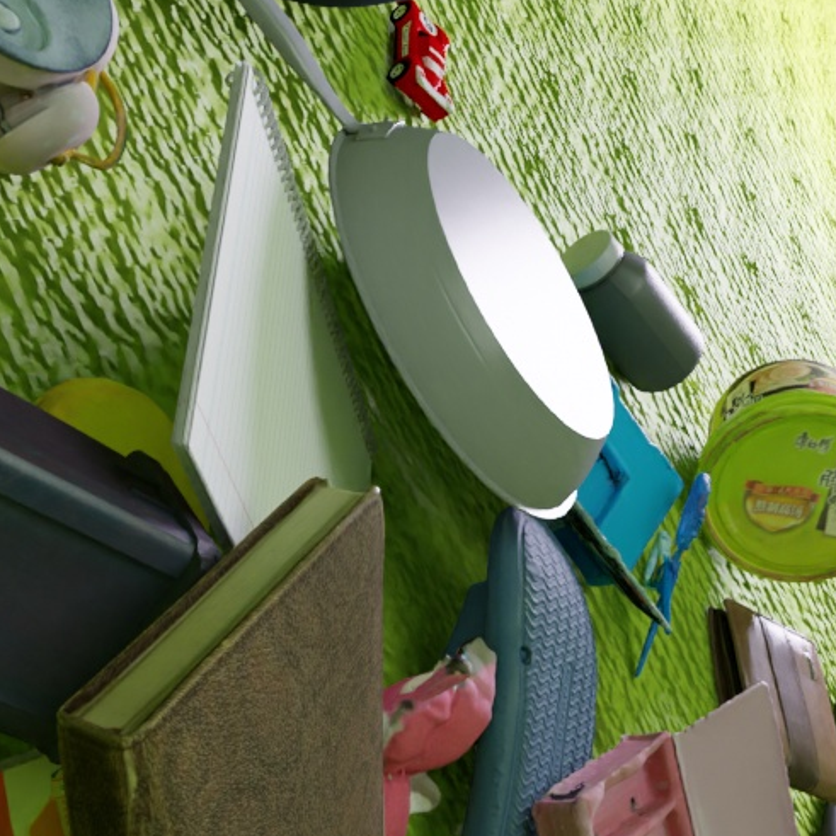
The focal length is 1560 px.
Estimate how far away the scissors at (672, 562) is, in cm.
92.2
